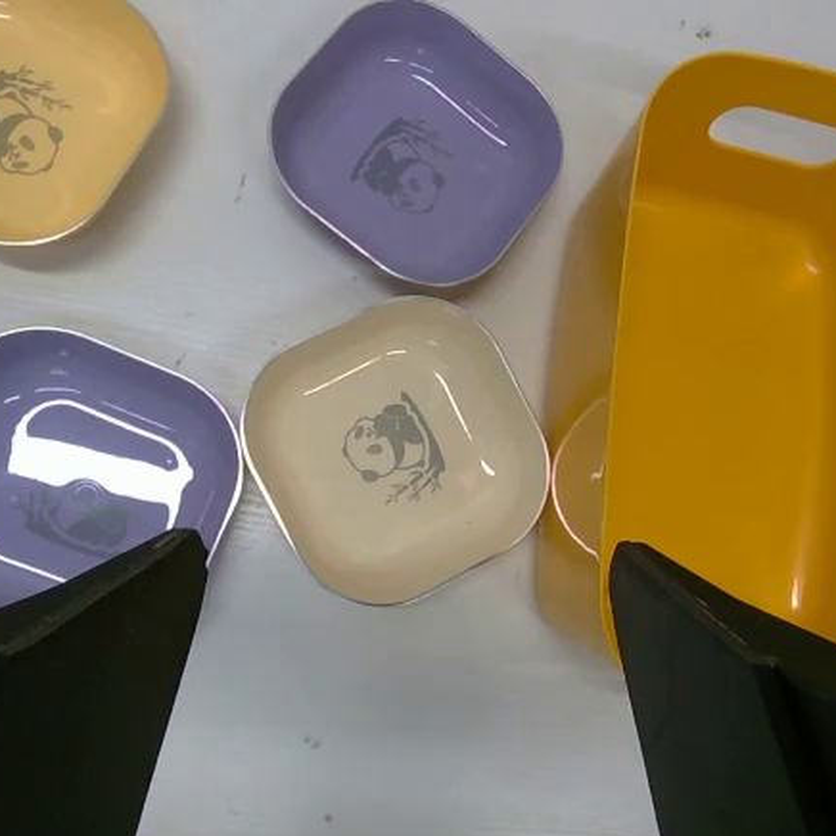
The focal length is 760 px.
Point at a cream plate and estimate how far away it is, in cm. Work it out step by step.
Position in the image: (397, 455)
Endpoints: (334, 330), (460, 572)
Size in pixels = sqrt((460 - 334)^2 + (572 - 330)^2) = 273 px
Actual size ≈ 14.7 cm
Distance from the camera = focal length * actual size / size in pixels = 760 * 14.7 / 273 = 40.9 cm
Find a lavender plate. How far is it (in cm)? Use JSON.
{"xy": [56, 451], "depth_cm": 37.6}
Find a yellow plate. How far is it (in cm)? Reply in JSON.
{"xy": [0, 114], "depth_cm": 38.4}
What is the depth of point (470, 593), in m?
0.42
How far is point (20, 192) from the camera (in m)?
0.38
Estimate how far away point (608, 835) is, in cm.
42.1
